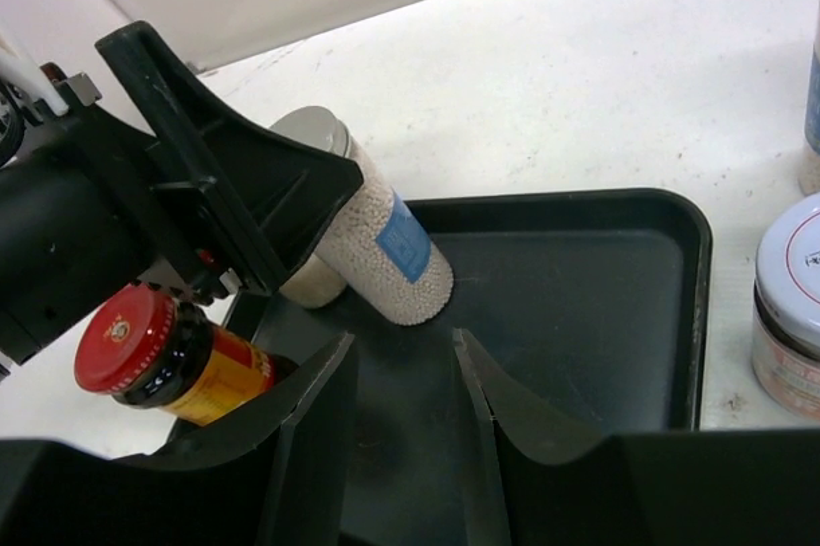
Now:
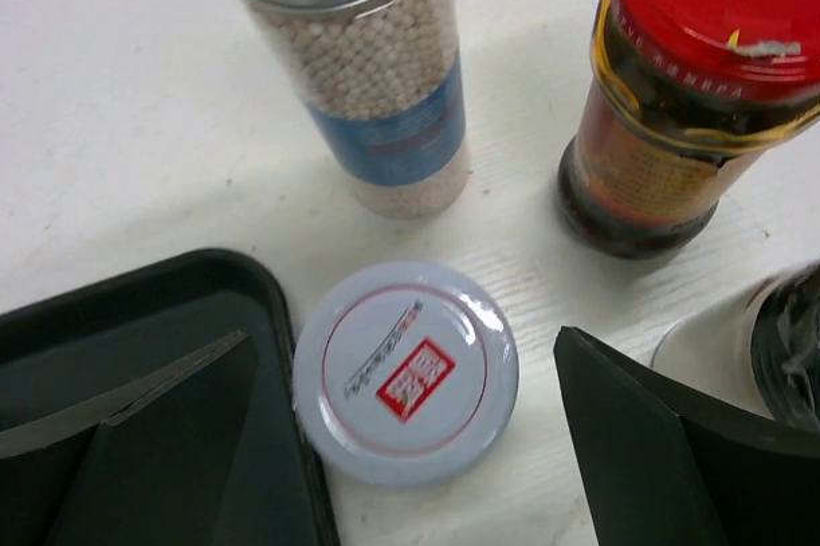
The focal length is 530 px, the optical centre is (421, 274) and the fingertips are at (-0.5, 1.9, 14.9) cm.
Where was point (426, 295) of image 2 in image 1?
out of view
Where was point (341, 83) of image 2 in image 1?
out of view
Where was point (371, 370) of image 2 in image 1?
out of view
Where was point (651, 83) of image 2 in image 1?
out of view
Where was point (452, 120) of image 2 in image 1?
out of view
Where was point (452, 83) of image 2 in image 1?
out of view
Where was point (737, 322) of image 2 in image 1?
out of view
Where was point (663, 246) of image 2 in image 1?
out of view
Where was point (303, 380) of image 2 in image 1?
[769, 248]
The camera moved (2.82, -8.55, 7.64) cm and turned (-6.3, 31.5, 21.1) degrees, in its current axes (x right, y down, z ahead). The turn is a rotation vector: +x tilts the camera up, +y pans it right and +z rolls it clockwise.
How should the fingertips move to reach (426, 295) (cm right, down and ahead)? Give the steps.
Match in image 1: out of view, so can't triangulate
Depth: about 14.4 cm
Right of the camera = (x - centre x) * depth / focal length = (426 - 421) * 14.4 / 530 = 0.1 cm
Down from the camera = (y - centre y) * depth / focal length = (295 - 274) * 14.4 / 530 = 0.6 cm
Offset = (right, down, depth) - fingertips = (0.1, 0.6, 14.4) - (-0.5, 1.9, 14.9) = (0.6, -1.3, -0.5) cm
Between the fingers? maybe
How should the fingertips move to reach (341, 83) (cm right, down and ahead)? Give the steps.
Match in image 1: out of view, so can't triangulate
Depth: about 15.3 cm
Right of the camera = (x - centre x) * depth / focal length = (341 - 421) * 15.3 / 530 = -2.3 cm
Down from the camera = (y - centre y) * depth / focal length = (83 - 274) * 15.3 / 530 = -5.5 cm
Offset = (right, down, depth) - fingertips = (-2.3, -5.5, 15.3) - (-0.5, 1.9, 14.9) = (-1.8, -7.4, 0.4) cm
Between the fingers? no
